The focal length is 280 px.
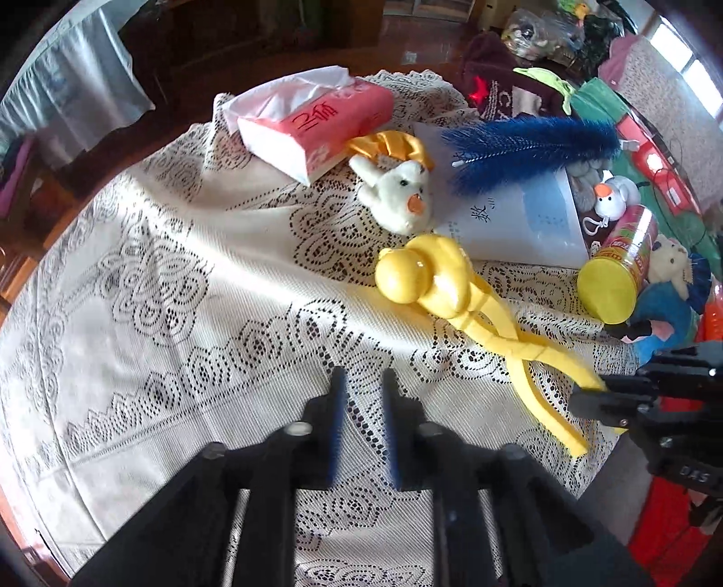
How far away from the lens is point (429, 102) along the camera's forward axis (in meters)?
0.262

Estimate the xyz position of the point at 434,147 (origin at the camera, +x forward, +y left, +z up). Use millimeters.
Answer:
(239, -73, 158)

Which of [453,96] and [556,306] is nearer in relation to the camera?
[556,306]

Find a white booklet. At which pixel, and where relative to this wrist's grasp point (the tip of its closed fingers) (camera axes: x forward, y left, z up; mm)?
[529, 226], offset (97, -164, 112)

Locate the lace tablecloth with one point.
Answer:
(181, 271)

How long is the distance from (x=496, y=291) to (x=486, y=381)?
0.073m

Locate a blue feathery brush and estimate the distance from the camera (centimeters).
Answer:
(529, 145), 19.8 centimeters

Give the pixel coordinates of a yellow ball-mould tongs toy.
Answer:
(425, 280)

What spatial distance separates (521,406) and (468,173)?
20.2cm

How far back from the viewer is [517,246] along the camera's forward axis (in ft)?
0.721

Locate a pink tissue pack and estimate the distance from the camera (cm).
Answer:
(316,127), 17.2 cm

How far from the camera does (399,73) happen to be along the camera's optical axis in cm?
28.4

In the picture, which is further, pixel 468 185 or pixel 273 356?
pixel 468 185

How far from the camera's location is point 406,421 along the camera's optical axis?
0.294ft

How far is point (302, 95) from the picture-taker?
0.574 ft

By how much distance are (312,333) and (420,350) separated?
7.3 cm

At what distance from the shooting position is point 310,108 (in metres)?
0.174

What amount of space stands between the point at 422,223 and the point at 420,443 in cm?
15.8

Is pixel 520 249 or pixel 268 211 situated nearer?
pixel 268 211

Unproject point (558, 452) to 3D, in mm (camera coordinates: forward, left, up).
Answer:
(173, -174, -129)

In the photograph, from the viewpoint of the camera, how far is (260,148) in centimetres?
20.1

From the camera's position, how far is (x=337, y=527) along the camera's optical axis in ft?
0.493

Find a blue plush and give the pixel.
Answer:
(664, 312)
